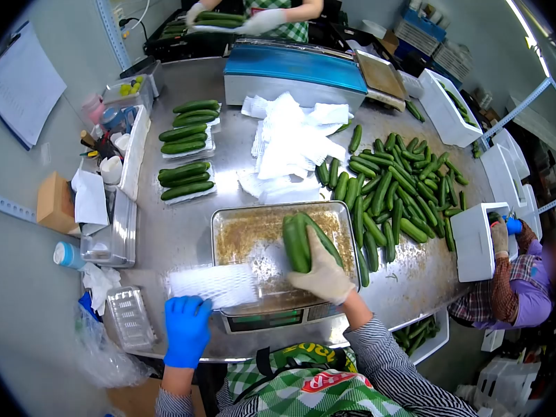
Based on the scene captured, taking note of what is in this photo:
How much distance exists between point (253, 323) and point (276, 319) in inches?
2.21

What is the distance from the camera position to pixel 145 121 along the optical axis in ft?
1.974

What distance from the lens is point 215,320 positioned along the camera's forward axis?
49.0 cm

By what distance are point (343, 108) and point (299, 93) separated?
0.170 metres

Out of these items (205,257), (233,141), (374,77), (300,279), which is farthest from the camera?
(374,77)

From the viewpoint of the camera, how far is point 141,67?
64.2 centimetres

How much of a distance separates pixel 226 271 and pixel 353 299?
0.788 feet

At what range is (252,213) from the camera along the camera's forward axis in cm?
48.8

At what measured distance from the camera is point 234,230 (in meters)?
0.472

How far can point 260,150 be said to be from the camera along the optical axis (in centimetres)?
65.0

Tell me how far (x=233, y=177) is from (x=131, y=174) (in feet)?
1.064

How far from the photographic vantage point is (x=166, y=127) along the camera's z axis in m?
0.723

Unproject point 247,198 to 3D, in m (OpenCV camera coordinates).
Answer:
(-0.090, -0.029, 0.614)

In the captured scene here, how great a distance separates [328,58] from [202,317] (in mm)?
889

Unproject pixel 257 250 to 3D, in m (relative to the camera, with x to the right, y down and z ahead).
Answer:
(-0.045, 0.093, 0.468)

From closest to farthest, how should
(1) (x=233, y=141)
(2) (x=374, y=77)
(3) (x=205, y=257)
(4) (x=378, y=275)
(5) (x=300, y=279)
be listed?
(5) (x=300, y=279) < (3) (x=205, y=257) < (4) (x=378, y=275) < (1) (x=233, y=141) < (2) (x=374, y=77)

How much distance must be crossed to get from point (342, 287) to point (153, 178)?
629 mm

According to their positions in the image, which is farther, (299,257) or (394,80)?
(394,80)

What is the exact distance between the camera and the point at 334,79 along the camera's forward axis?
0.612m

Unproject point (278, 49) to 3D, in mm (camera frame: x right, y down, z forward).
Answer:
(1, -585, 624)

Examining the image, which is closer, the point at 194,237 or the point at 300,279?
the point at 300,279

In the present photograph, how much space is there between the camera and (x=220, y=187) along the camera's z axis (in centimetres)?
62.1

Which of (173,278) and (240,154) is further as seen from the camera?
(240,154)
